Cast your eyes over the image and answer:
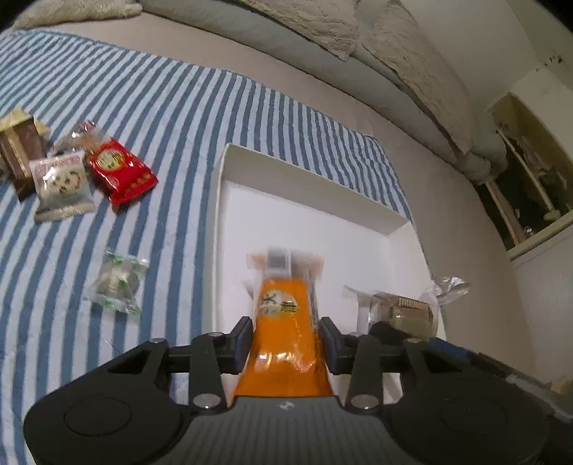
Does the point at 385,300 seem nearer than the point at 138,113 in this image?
Yes

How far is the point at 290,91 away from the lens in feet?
1.808

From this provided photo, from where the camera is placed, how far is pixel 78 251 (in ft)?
0.596

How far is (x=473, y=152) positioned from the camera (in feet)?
3.323

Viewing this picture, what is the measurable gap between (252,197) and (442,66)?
1.168 metres

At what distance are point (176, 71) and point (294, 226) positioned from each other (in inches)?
13.51

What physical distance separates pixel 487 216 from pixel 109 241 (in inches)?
57.87

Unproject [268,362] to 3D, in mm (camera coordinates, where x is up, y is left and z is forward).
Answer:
(-48, 8, 117)

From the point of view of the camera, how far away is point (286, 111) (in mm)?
457

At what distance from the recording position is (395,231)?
433mm

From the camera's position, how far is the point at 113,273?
172 mm

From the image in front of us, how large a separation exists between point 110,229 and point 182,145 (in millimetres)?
148

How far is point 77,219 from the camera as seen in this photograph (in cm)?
19.1

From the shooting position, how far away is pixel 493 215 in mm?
1107

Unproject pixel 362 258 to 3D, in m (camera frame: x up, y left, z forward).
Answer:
(0.003, -0.112, 0.376)

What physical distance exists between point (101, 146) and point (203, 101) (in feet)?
0.673

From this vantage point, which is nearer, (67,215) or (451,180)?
(67,215)

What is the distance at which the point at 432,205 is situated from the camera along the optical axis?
26.84 inches

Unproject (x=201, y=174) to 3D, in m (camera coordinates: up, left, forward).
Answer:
(0.100, 0.098, 0.290)

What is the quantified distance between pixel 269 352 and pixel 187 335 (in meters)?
0.112

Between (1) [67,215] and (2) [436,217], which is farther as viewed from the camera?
(2) [436,217]

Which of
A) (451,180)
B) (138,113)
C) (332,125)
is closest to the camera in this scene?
(138,113)

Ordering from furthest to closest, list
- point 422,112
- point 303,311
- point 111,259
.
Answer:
point 422,112
point 111,259
point 303,311
